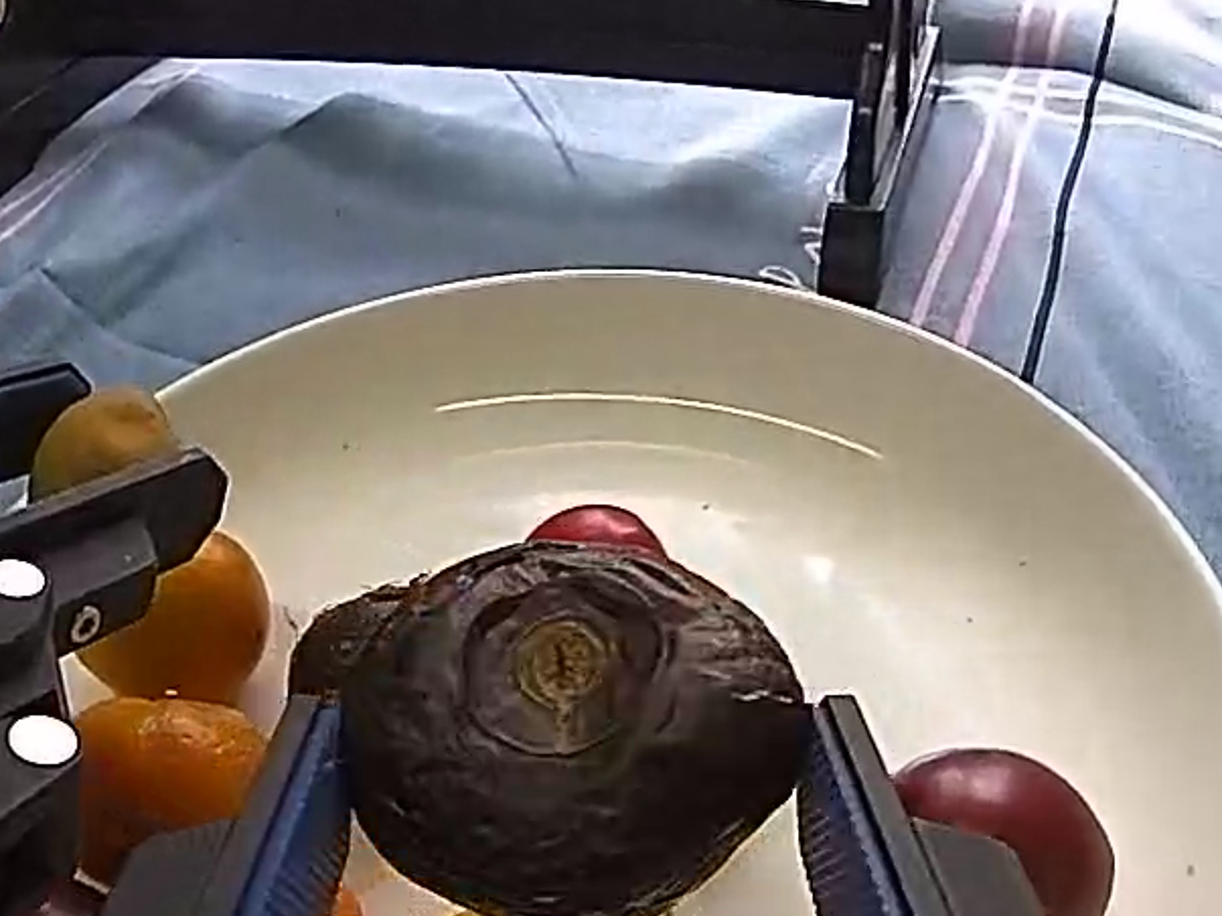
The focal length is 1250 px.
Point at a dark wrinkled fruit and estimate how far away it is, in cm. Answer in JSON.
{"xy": [574, 730], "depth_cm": 11.4}
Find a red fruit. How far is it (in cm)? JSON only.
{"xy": [1026, 803], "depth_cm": 17.0}
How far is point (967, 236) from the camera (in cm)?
36.0
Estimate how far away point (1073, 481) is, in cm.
23.8
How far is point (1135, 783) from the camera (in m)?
0.197
